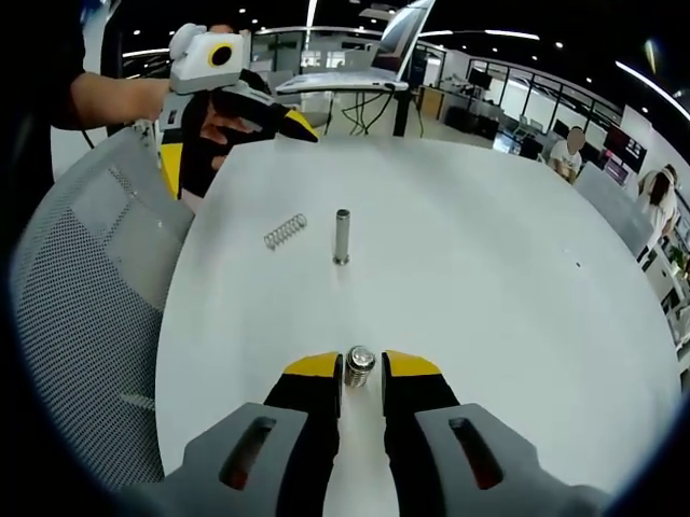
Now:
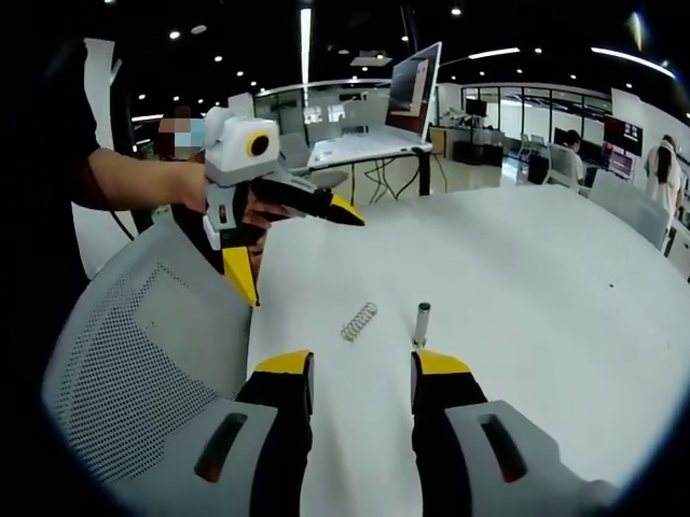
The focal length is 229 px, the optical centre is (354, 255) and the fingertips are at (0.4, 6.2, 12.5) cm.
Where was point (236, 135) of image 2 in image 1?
[200, 45]
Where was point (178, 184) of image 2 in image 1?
[145, 99]
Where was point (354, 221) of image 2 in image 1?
[307, 137]
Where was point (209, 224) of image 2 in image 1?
[158, 126]
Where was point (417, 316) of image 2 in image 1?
[336, 224]
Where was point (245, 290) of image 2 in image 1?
[170, 183]
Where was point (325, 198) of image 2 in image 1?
[280, 111]
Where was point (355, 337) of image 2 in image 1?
[277, 245]
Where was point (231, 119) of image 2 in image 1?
[201, 34]
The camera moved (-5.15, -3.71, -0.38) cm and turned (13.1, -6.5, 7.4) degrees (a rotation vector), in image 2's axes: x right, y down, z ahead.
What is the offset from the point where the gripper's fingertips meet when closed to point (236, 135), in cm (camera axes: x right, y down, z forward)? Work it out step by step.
In image 1: (200, 45)
Lens distortion: too large to triangulate
Depth by eye ≈ 16.8 cm
Right of the camera ≈ -10.8 cm
Down from the camera ≈ -11.0 cm
Offset = (right, down, depth) − fingertips = (-10.8, -11.0, 16.8) − (0.4, 6.2, 12.5) = (-11.2, -17.2, 4.3) cm
If I closed now, would that point be between the fingertips? no
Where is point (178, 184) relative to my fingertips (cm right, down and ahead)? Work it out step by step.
In image 1: (145, 99)
Lens distortion: too large to triangulate
Depth by eye ≈ 20.0 cm
Right of the camera ≈ -20.8 cm
Down from the camera ≈ -8.3 cm
Offset = (right, down, depth) − fingertips = (-20.8, -8.3, 20.0) − (0.4, 6.2, 12.5) = (-21.2, -14.5, 7.5) cm
If I closed now, would that point be between the fingertips? no
